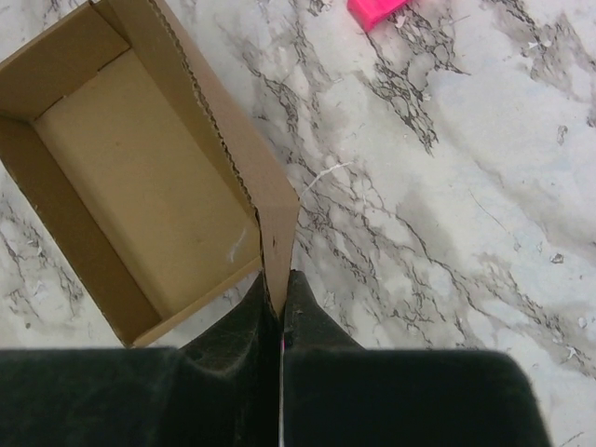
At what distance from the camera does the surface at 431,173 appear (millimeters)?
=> ~262 millimeters.
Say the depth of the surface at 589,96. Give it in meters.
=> ~0.253 meters.
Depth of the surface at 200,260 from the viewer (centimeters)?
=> ~27.2 centimeters.
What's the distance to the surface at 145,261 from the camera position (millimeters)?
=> ~275 millimeters.
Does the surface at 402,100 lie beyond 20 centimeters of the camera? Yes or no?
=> Yes.
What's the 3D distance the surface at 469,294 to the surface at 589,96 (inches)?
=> ~5.8 inches.
